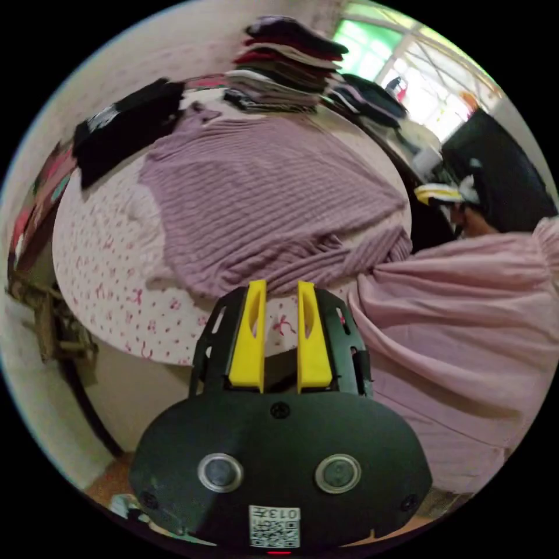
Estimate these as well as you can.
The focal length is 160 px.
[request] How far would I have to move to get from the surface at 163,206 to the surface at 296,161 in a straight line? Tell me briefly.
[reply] approx 30.5 cm
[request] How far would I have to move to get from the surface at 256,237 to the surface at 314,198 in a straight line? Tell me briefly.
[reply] approx 15.7 cm
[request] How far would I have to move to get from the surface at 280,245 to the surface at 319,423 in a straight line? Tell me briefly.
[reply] approx 24.7 cm
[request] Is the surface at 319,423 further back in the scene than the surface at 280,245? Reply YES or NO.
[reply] NO
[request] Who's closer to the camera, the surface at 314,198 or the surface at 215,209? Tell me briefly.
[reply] The surface at 215,209, it seems.
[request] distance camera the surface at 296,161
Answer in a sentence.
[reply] That's 32.6 cm.
